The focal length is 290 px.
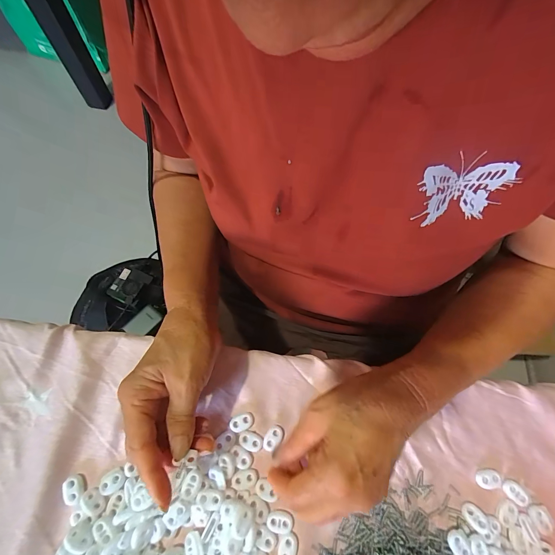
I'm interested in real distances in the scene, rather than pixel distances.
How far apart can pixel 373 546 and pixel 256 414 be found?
144 millimetres

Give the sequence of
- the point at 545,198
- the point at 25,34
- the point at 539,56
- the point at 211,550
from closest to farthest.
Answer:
the point at 539,56
the point at 545,198
the point at 211,550
the point at 25,34

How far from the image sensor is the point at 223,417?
29.0 centimetres

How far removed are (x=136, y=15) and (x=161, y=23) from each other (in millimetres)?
16

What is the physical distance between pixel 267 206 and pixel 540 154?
181 millimetres

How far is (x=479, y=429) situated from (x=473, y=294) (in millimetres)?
139

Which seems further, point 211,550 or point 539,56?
point 211,550

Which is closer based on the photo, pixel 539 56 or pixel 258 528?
pixel 539 56

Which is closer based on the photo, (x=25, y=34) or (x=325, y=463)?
(x=325, y=463)

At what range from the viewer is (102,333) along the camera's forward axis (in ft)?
1.040

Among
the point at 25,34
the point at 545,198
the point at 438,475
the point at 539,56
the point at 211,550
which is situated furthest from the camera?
the point at 25,34

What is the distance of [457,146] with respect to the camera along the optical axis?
18.0 cm

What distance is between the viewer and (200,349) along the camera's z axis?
0.246 m

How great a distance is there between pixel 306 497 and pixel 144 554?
148 mm

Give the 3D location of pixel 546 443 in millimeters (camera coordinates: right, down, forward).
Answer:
(265, 164, 289)

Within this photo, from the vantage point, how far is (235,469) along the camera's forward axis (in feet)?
0.879

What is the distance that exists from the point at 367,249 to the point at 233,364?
17.8cm

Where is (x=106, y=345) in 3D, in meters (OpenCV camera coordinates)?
(-0.179, 0.071, 0.308)

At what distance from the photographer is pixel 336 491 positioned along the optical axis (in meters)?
0.202

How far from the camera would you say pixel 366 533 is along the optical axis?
0.839 ft

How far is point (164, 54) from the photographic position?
0.713 feet

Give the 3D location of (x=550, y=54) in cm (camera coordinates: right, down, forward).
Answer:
(13.2, -10.8, 14.3)

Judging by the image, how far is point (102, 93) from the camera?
1130mm
